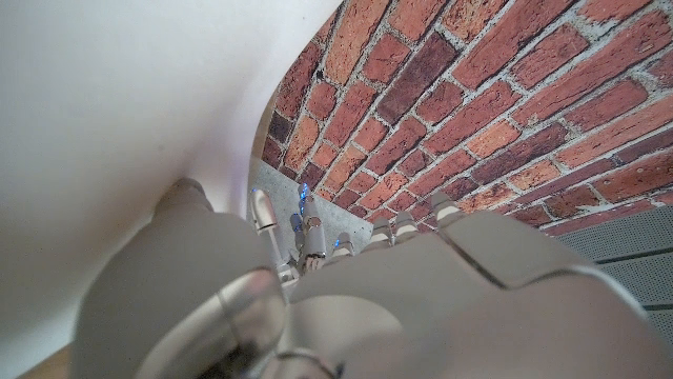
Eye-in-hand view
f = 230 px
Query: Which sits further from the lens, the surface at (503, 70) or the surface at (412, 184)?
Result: surface at (412, 184)
